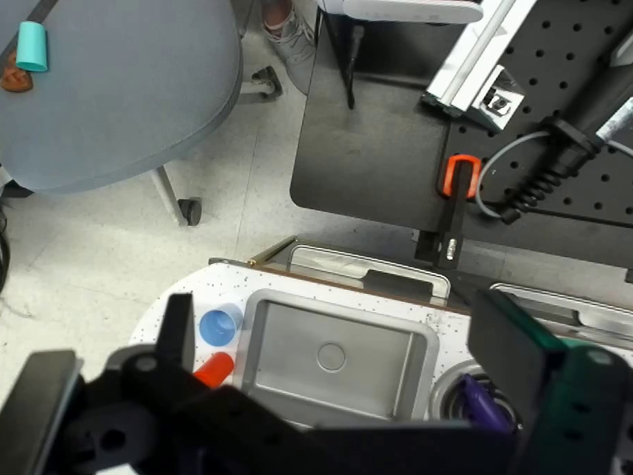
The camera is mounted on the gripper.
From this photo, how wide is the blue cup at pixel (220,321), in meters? 0.047 meters
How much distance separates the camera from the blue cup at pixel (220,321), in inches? 25.6 inches
